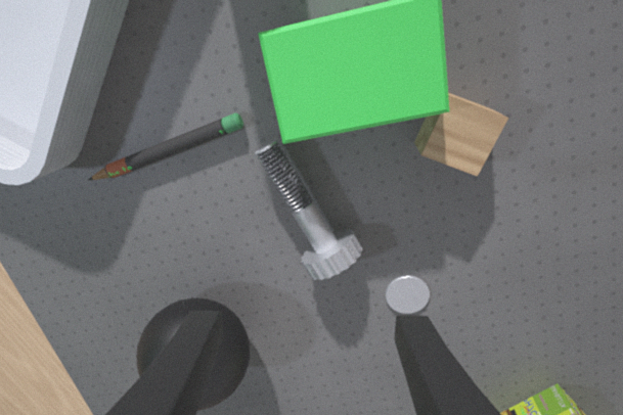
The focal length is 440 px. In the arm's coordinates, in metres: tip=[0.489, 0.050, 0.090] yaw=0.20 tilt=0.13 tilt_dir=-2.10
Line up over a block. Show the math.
Block: pixel (357, 68)
Where the gripper would land: (334, 175)
Gap right in the image ~ 0.008 m
Gap up in the image ~ 0.048 m
Image right, in the arm's axes = (cos(yaw), sin(yaw)) = (cos(0.20), sin(0.20)) = (0.980, 0.199)
Image up, in the arm's axes = (-sin(yaw), cos(yaw)) = (-0.199, 0.980)
Move = gap right * image right + gap up * image up = 0.008 * (0.980, 0.199) + 0.048 * (-0.199, 0.980) = (-0.002, 0.049) m
Goal = tip + move = (0.489, 0.050) + (-0.002, 0.049) = (0.487, 0.099) m
Distance to move = sqrt((-0.002)**2 + 0.049**2) = 0.049 m
Lined up before the move (within 0.02 m)? 0.049 >= 0.02, so no
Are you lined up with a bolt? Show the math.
Bolt: pixel (310, 219)
Where the gripper would land: (334, 175)
Gap right in the image ~ -0.009 m
Gap up in the image ~ -0.015 m
Image right, in the arm's axes = (cos(yaw), sin(yaw)) = (cos(0.20), sin(0.20)) = (0.980, 0.199)
Image up, in the arm's axes = (-sin(yaw), cos(yaw)) = (-0.199, 0.980)
Move = gap right * image right + gap up * image up = -0.009 * (0.980, 0.199) + (-0.015) * (-0.199, 0.980) = (-0.006, -0.016) m
Goal = tip + move = (0.489, 0.050) + (-0.006, -0.016) = (0.483, 0.034) m
Distance to move = sqrt((-0.006)**2 + (-0.016)**2) = 0.017 m
Lined up (within 0.02 m)? 0.017 < 0.02, so yes
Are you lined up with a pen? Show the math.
Pen: pixel (171, 147)
Where the gripper would land: (334, 175)
Gap right in the image ~ -0.076 m
Gap up in the image ~ 0.011 m
Image right, in the arm's axes = (cos(yaw), sin(yaw)) = (cos(0.20), sin(0.20)) = (0.980, 0.199)
Image up, in the arm's axes = (-sin(yaw), cos(yaw)) = (-0.199, 0.980)
Move = gap right * image right + gap up * image up = -0.076 * (0.980, 0.199) + 0.011 * (-0.199, 0.980) = (-0.077, -0.004) m
Goal = tip + move = (0.489, 0.050) + (-0.077, -0.004) = (0.412, 0.046) m
Distance to move = sqrt((-0.077)**2 + (-0.004)**2) = 0.077 m
Lined up (within 0.02 m)? 0.077 >= 0.02, so no
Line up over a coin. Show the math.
Coin: pixel (407, 293)
Where the gripper would land: (334, 175)
Gap right in the image ~ 0.041 m
Gap up in the image ~ -0.061 m
Image right, in the arm's axes = (cos(yaw), sin(yaw)) = (cos(0.20), sin(0.20)) = (0.980, 0.199)
Image up, in the arm's axes = (-sin(yaw), cos(yaw)) = (-0.199, 0.980)
Move = gap right * image right + gap up * image up = 0.041 * (0.980, 0.199) + (-0.061) * (-0.199, 0.980) = (0.052, -0.052) m
Goal = tip + move = (0.489, 0.050) + (0.052, -0.052) = (0.541, -0.002) m
Distance to move = sqrt(0.052**2 + (-0.052)**2) = 0.074 m
Lined up before the move (within 0.02 m)? 0.074 >= 0.02, so no
